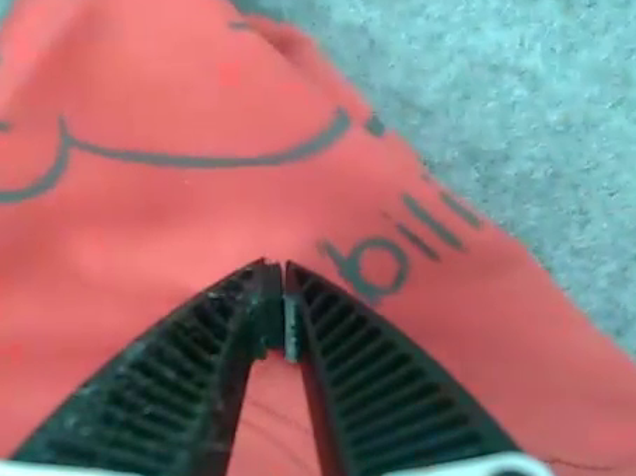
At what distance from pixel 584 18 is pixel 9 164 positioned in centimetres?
11.9

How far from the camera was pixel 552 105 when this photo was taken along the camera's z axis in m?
0.137

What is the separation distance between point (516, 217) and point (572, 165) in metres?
0.017

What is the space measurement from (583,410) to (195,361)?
9.2 centimetres

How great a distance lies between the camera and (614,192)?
146mm

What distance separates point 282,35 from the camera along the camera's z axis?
12.8 centimetres

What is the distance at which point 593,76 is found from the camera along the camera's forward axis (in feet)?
0.439

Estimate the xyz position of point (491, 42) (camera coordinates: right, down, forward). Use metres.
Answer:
(0.036, -0.041, 0.131)

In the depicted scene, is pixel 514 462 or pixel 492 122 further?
pixel 492 122

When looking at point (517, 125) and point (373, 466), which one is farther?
point (517, 125)

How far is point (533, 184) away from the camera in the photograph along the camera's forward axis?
5.70 inches

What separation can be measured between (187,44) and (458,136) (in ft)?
0.202

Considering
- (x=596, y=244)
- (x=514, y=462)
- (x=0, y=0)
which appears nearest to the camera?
(x=514, y=462)

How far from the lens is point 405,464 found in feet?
0.279

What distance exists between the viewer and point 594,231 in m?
0.150

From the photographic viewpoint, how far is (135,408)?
9.2 centimetres

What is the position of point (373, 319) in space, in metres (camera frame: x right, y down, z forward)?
(0.010, 0.014, 0.112)
